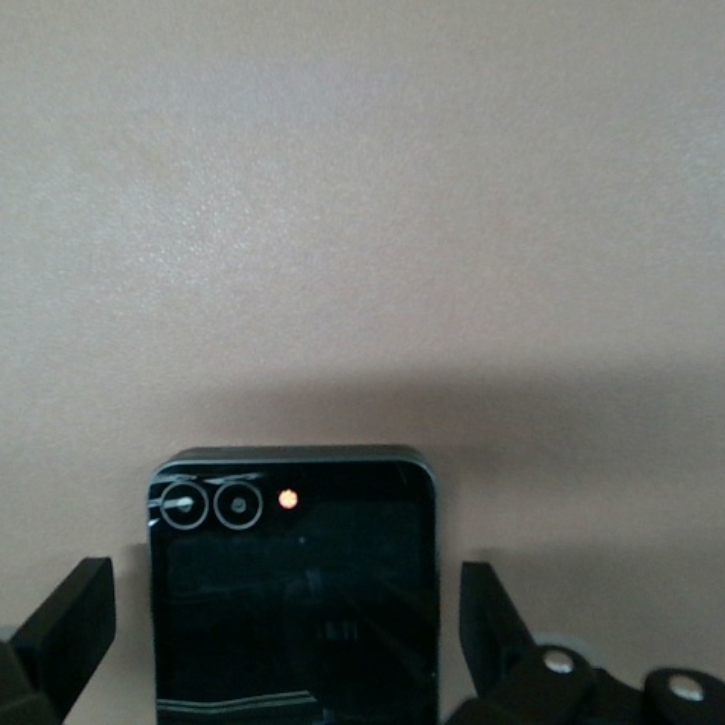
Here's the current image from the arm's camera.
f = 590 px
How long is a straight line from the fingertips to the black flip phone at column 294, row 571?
approximately 2.6 cm
